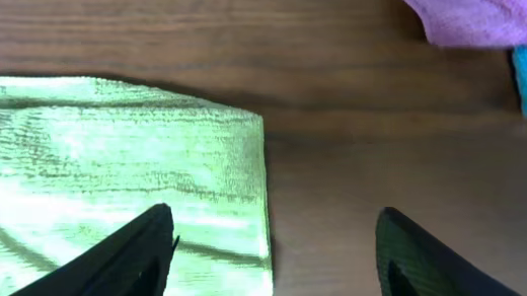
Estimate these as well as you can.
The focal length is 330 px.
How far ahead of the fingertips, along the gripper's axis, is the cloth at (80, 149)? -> approx. 8.9 centimeters
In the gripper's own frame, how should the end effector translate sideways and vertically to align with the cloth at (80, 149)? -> left by 11.0 centimeters, then down by 2.6 centimeters
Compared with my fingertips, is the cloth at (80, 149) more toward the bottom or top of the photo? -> top
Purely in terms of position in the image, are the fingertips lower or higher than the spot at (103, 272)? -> higher
